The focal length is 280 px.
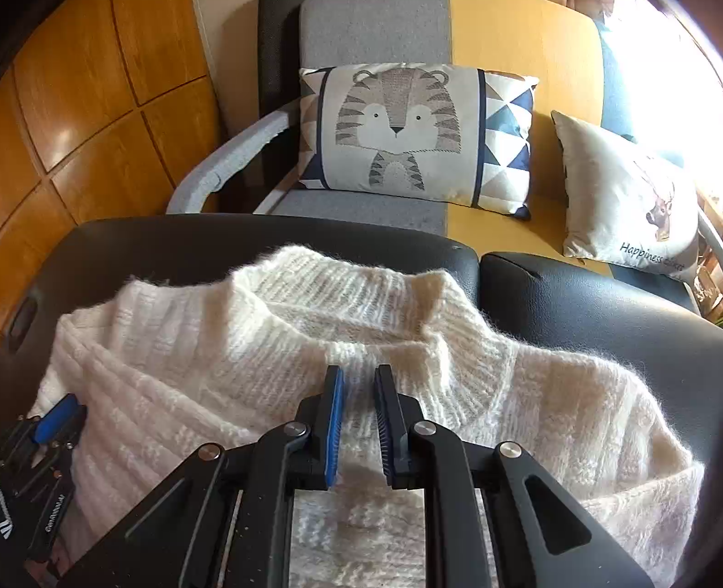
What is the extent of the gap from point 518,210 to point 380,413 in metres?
0.554

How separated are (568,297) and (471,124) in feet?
1.365

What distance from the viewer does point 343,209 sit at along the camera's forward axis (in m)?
0.554

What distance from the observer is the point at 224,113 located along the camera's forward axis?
906 mm

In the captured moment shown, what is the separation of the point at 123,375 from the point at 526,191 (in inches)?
25.80

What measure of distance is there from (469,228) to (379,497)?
0.493 m

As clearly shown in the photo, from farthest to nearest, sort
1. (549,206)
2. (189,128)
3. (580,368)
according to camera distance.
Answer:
(189,128)
(549,206)
(580,368)

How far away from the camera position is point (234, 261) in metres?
0.206

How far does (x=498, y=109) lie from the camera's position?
39.3 cm

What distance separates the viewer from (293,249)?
0.173m

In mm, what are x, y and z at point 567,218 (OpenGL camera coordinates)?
(417, 156, -441)

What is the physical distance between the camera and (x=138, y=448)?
3.28 inches

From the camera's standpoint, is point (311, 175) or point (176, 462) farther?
point (311, 175)

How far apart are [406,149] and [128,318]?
1.664 ft

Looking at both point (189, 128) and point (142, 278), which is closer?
point (142, 278)

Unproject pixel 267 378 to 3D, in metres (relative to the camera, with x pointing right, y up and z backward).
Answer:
(-0.044, -0.039, -0.123)

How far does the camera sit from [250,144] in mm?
457

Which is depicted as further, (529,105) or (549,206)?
(549,206)

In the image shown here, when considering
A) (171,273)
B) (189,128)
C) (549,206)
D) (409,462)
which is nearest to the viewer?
(409,462)

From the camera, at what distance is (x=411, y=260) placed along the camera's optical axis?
19.0cm

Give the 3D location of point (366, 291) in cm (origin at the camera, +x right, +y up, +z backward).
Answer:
(0.3, 0.2, -15.5)

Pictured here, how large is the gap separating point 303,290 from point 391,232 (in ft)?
0.291

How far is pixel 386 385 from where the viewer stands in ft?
0.323
